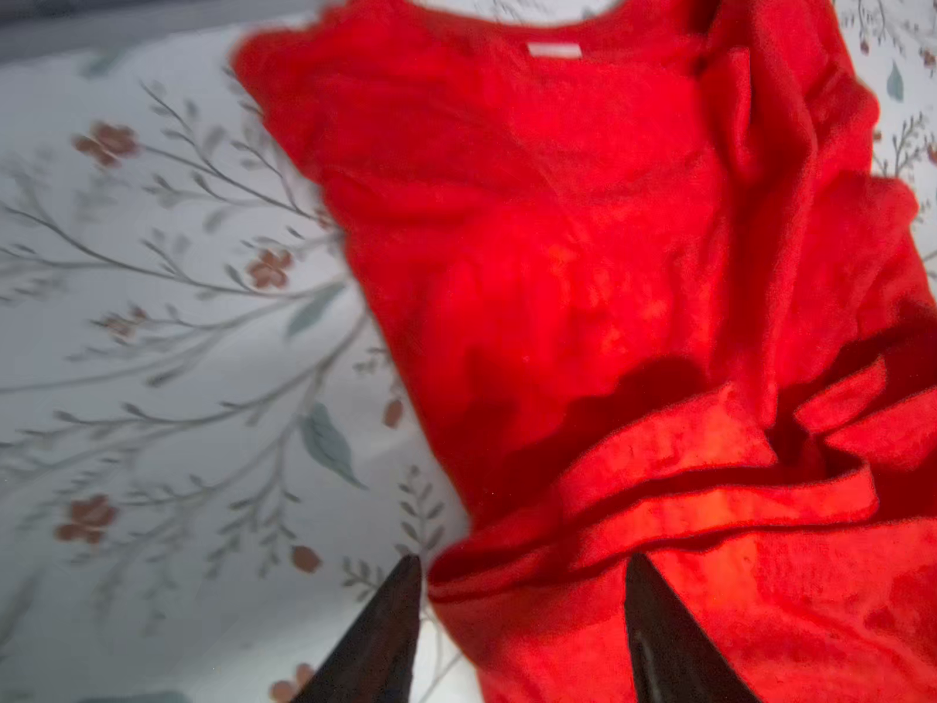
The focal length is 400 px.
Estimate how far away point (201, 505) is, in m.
0.12
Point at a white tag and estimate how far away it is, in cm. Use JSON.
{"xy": [549, 50], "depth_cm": 19.6}
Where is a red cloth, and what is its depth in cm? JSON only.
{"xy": [694, 379], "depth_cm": 15.3}
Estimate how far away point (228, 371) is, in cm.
13.6
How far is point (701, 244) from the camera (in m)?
0.17
